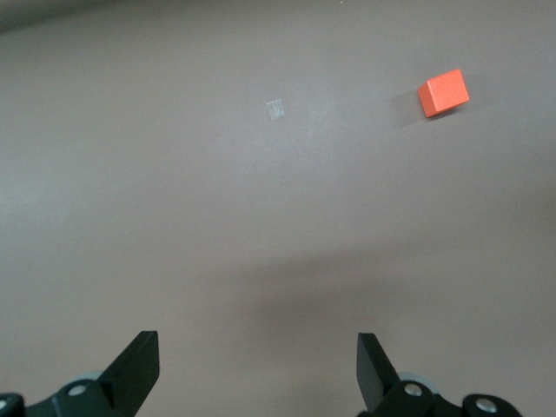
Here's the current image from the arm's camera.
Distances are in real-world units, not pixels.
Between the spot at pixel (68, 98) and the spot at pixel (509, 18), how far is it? 73.6 cm
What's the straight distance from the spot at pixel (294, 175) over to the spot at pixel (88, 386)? 48.3 cm
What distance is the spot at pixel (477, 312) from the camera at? 56.2 cm
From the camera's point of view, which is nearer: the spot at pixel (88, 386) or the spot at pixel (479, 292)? The spot at pixel (88, 386)
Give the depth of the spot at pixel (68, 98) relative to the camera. 58.6 cm
